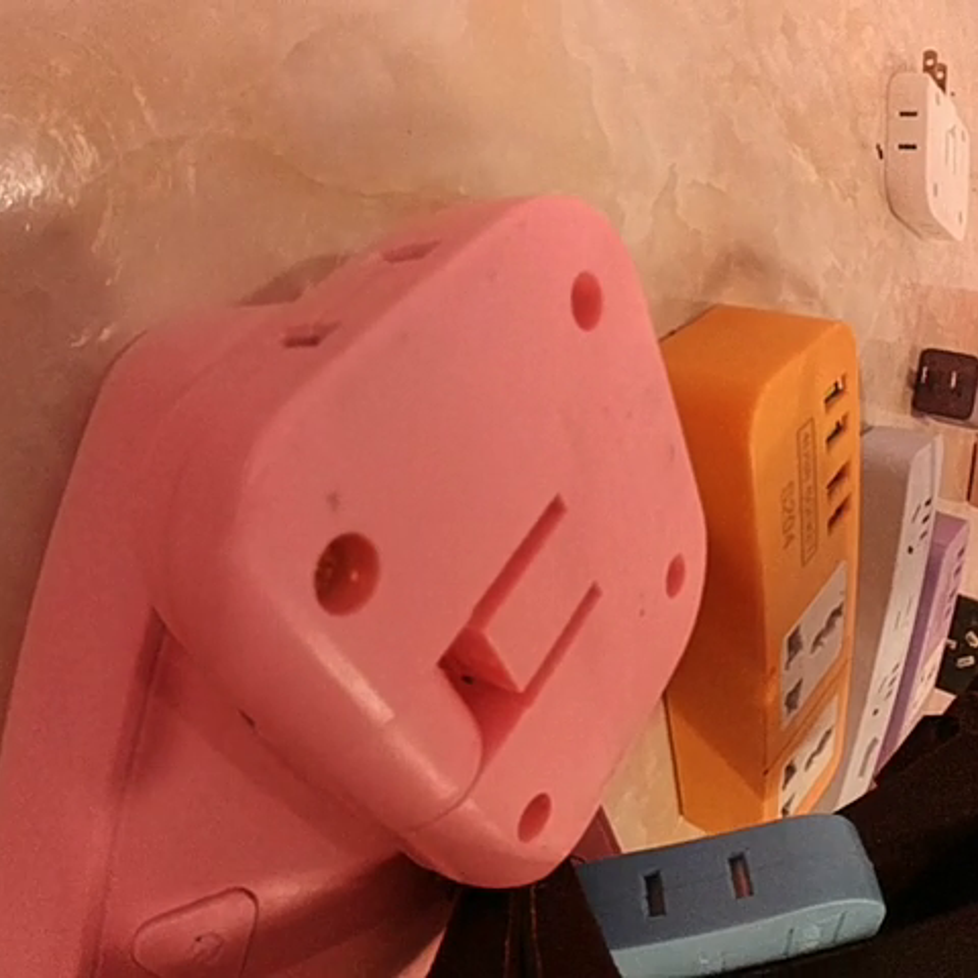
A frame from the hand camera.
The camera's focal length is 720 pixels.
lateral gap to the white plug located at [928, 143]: 14.4 cm right
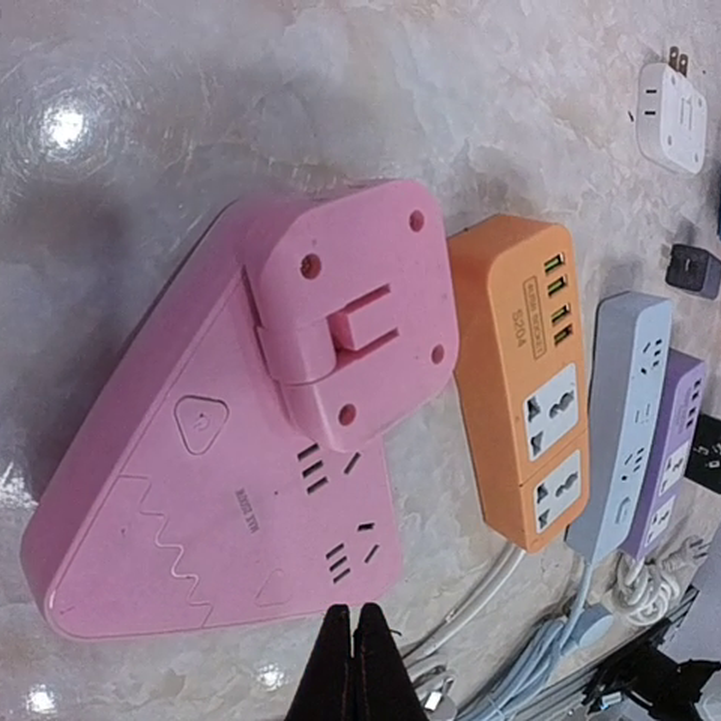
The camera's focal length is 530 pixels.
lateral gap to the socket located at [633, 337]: 14.6 cm right
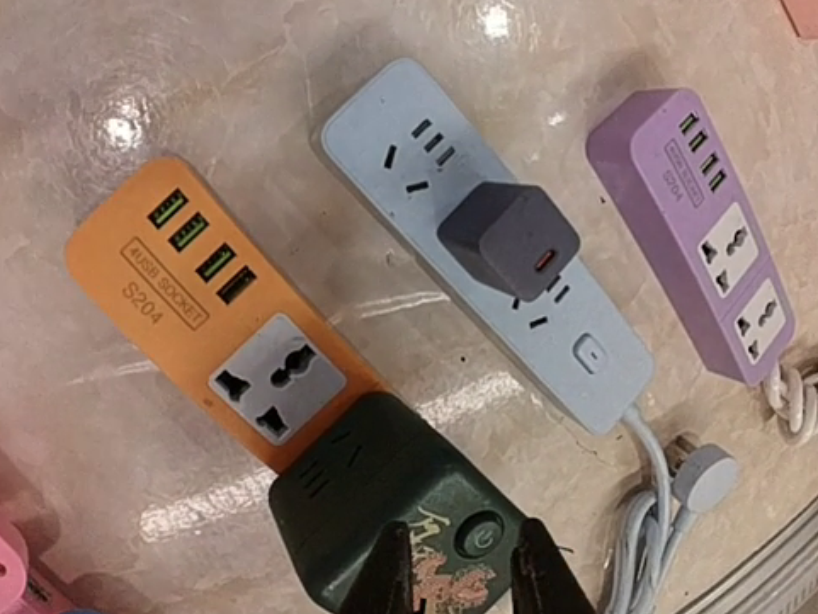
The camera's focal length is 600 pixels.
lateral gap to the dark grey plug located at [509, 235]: 1.5 cm right
